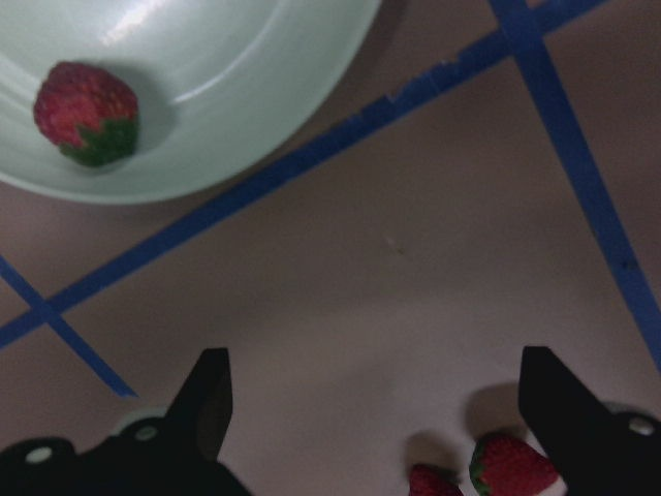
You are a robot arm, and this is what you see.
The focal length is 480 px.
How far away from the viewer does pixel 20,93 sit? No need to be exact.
Around 18cm.
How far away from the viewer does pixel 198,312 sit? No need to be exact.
Around 22cm.
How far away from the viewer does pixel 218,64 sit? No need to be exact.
Around 16cm.
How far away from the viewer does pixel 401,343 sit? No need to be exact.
Around 21cm.
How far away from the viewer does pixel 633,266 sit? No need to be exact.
Around 19cm.
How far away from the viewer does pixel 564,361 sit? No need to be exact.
Around 21cm.
